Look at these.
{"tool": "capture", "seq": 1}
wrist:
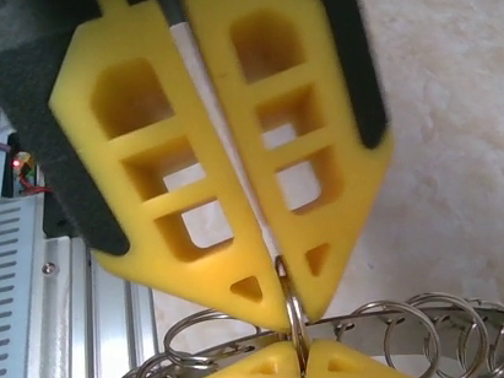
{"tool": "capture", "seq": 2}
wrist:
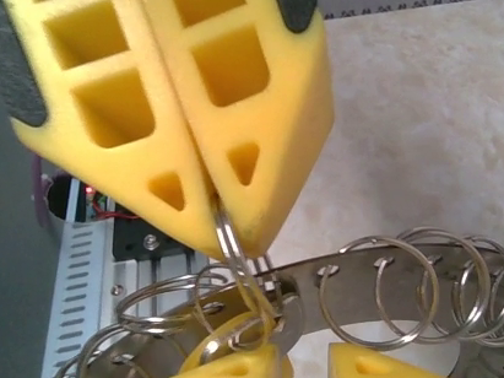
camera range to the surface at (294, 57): 2.9 inches
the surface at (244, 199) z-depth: 3.0 inches
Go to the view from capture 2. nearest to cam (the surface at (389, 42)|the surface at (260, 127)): the surface at (260, 127)
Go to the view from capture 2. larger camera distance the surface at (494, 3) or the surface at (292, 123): the surface at (494, 3)
